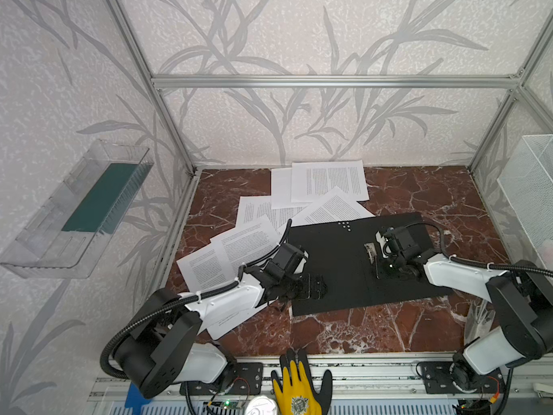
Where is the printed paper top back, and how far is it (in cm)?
(311, 181), 119.1 cm
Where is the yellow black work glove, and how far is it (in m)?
(294, 375), 0.739 m
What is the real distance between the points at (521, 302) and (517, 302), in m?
0.008
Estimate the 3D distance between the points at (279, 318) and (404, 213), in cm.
57.3
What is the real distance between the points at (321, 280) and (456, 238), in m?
0.531
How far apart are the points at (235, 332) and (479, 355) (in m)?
0.610
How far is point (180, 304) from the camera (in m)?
0.470
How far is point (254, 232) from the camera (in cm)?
103.5
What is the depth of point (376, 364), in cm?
79.0
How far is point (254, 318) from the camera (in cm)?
85.4
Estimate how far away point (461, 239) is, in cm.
102.5
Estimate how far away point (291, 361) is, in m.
0.755
